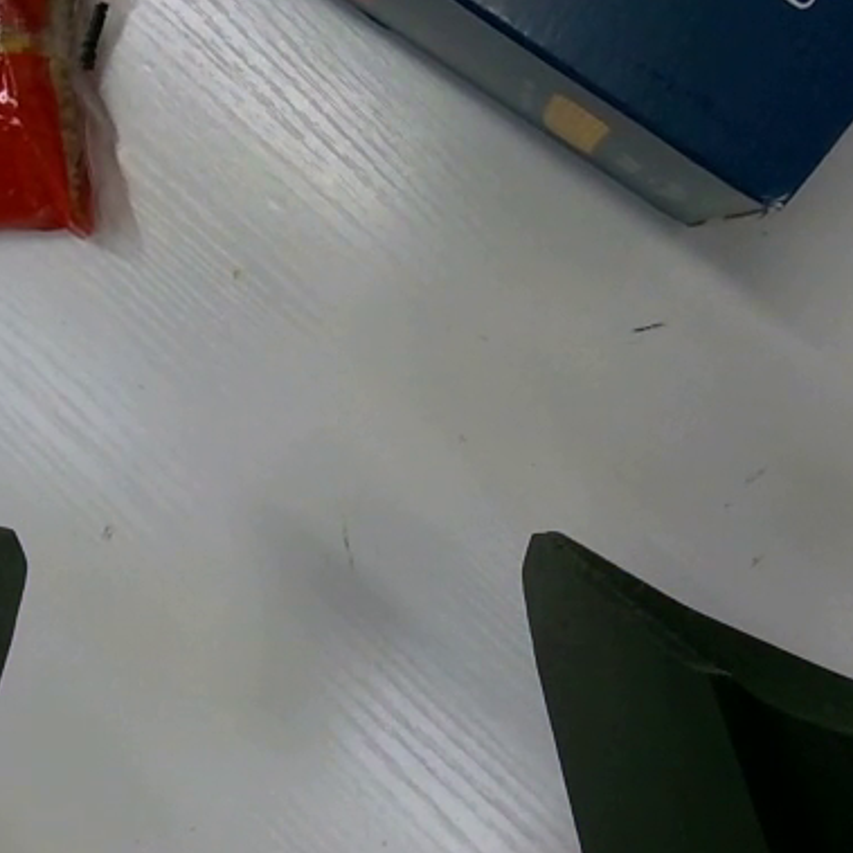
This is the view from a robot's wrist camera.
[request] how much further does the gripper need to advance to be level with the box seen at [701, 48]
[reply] 2.3 inches
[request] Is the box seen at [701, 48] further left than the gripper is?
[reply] nope
